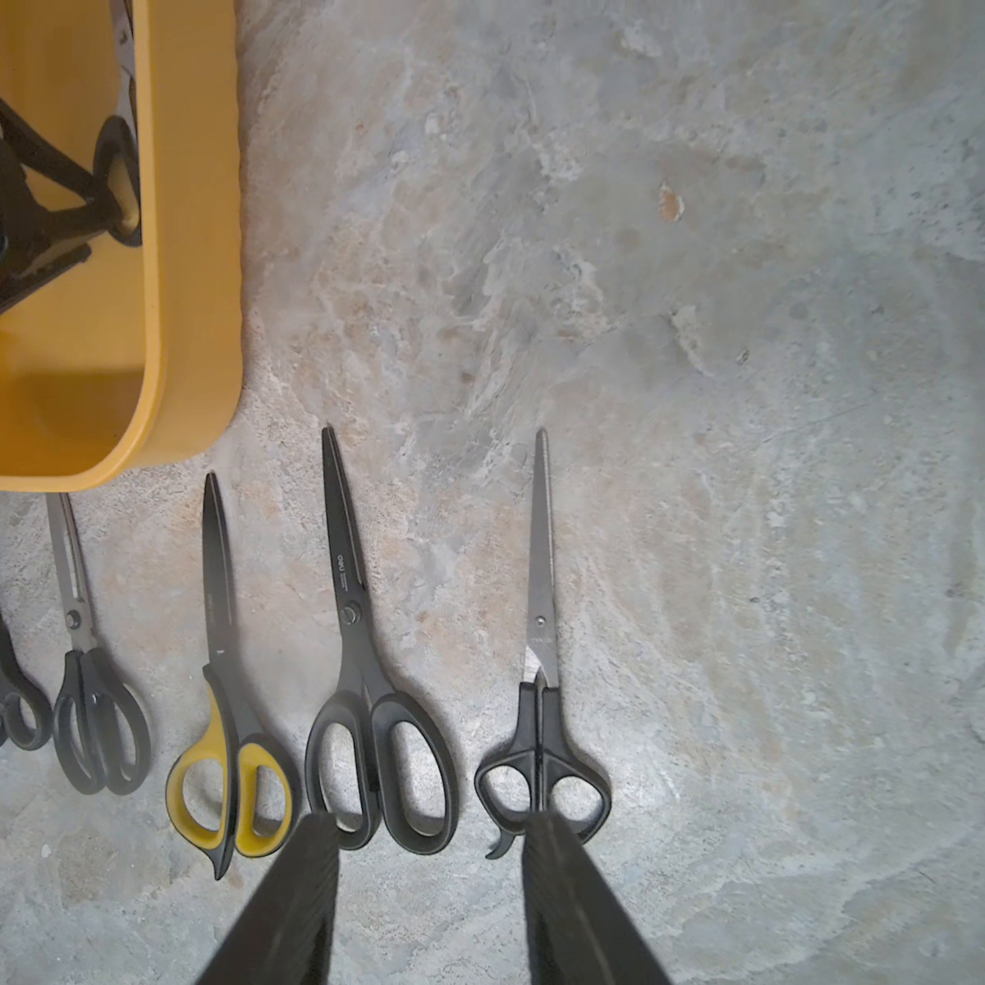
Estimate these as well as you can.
1. How far does the TCP still need to travel forward to reach the level of the all-black scissors at (363, 706) (centimetres)? Return JSON.
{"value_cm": 12.4}
2. Measure the sideways offset of the all-black scissors at (363, 706) from the jaws. (in centimetres) Return JSON. Use signs: + is right.
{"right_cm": -3.1}
